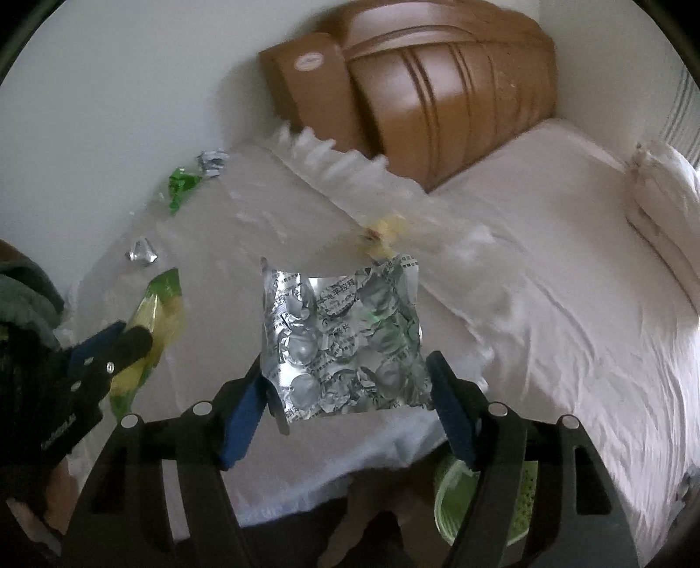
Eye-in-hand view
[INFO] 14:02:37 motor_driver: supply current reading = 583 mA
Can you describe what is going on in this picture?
A black gripper is holding up a silver foil blister pack over a bed with pale, ruffled covers. A few small shiny wrappers lie on the bed, and another gripper at the left holds a green and yellow wrapper. A brown headboard stands against the wall, and a green basket is on the floor below.
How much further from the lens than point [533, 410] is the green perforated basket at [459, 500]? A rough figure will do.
Approx. 78 mm.
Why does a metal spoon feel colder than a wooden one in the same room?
Metal conducts heat away from your hand faster than wood does.
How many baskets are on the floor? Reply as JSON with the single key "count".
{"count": 1}
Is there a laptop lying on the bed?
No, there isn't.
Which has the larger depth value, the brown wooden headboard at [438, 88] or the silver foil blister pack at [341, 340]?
The brown wooden headboard.
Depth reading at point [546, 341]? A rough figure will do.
Approx. 485 mm.
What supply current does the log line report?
583 mA
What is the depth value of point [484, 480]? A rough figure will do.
Approx. 45 mm.
